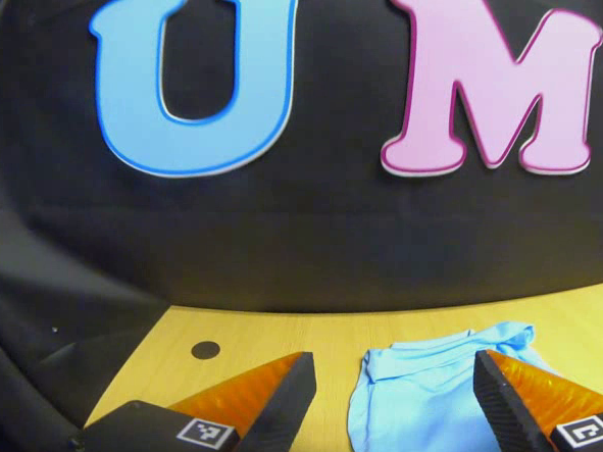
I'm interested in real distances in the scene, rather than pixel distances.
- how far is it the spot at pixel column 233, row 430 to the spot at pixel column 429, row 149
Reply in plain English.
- Close to 0.385 metres.
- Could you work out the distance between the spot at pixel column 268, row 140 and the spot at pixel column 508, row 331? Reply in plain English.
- It's about 0.501 metres.
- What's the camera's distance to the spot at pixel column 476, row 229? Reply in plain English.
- 0.434 metres from the camera.
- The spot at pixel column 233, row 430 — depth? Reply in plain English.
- 0.081 metres, roughly.
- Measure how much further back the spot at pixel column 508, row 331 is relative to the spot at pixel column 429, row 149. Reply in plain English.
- Something like 0.071 metres.
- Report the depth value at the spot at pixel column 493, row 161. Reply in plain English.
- The camera is 0.369 metres from the spot at pixel column 493, row 161.
